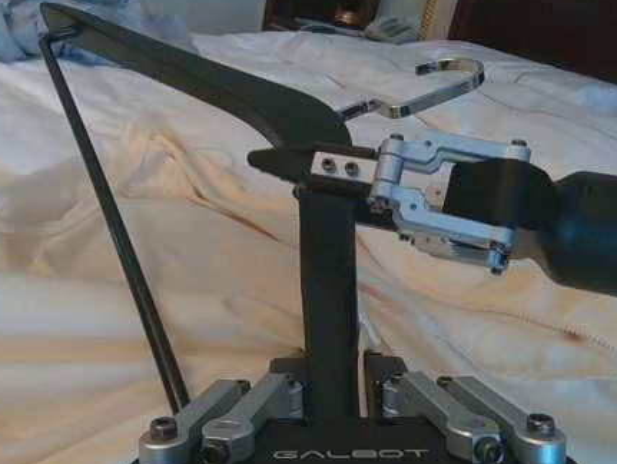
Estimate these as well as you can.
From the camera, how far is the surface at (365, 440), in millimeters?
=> The camera is 133 millimeters from the surface at (365, 440).
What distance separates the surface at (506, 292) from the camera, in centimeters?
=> I'd estimate 46.8 centimeters.
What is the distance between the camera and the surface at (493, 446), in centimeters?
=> That's 12.5 centimeters.
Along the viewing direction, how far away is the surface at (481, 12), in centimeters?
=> I'd estimate 217.9 centimeters.
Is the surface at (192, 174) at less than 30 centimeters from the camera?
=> No.
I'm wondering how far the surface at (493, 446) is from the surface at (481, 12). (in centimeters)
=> Approximately 232.5 centimeters.
